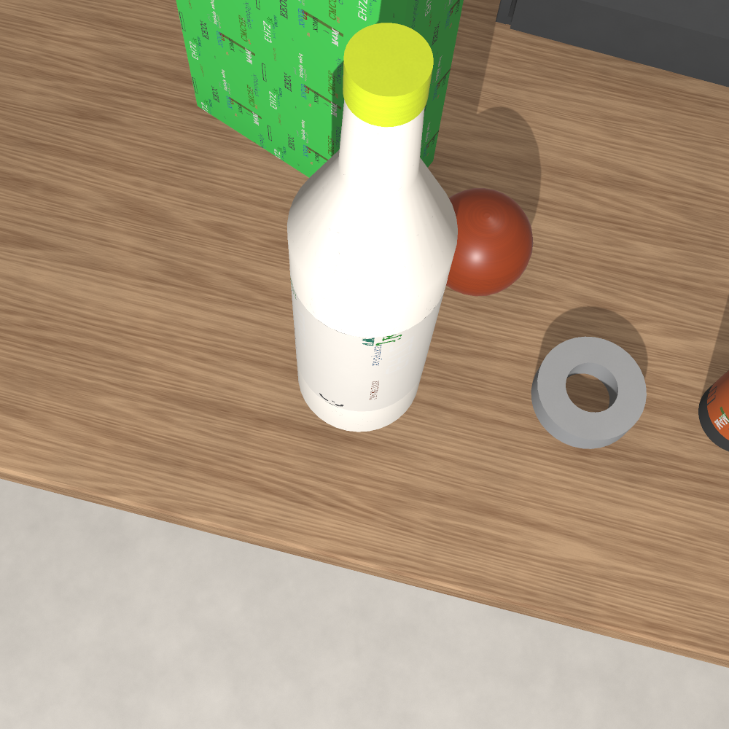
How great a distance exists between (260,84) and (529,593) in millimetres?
344

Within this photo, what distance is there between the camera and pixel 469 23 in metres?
0.703

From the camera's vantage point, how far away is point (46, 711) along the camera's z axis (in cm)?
117.0

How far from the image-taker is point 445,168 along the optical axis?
2.162 feet

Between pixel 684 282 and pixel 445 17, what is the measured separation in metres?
0.246

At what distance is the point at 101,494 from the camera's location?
0.570 metres

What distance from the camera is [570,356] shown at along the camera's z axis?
0.592 metres

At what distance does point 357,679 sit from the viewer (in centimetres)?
119.7

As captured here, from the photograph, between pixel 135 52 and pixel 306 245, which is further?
pixel 135 52

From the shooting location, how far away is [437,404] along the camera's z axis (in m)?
0.598

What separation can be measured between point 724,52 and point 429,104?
226mm

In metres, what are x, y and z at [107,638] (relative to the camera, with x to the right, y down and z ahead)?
(-0.319, 0.341, 1.203)

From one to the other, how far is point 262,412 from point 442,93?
0.728 ft

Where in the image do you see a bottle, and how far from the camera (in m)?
(371,241), 0.391 m

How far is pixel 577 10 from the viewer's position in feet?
2.154

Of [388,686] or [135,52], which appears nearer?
[135,52]

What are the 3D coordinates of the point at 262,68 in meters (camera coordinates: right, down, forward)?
(-0.060, -0.175, 0.574)

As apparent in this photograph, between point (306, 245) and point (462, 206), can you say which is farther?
point (462, 206)
